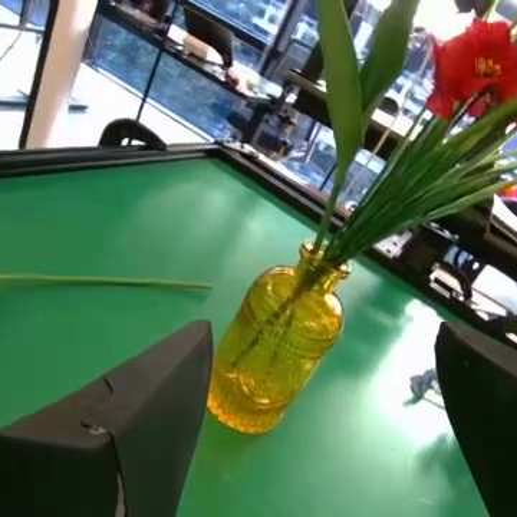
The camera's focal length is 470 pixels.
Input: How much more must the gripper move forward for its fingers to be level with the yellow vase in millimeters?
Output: 154
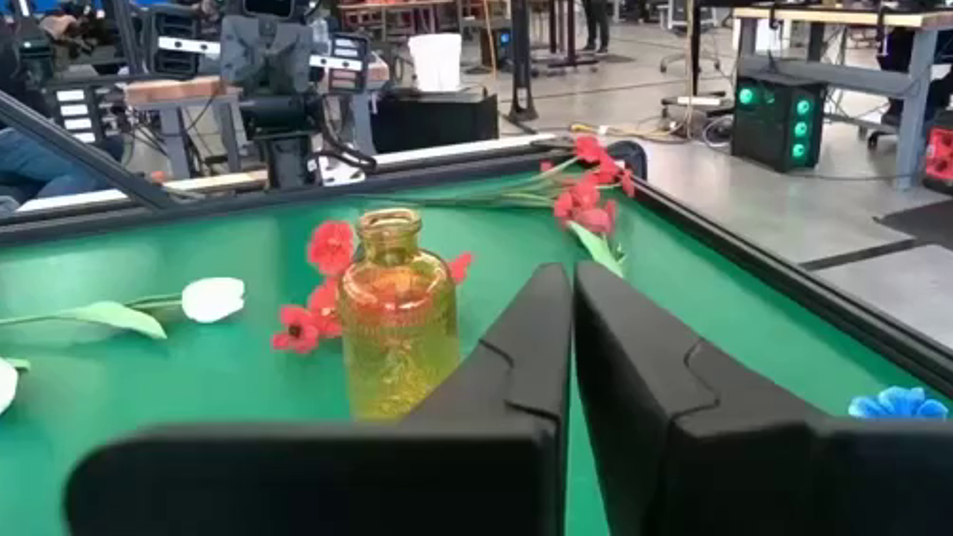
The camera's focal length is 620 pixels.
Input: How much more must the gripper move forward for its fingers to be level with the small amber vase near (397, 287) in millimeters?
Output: 174
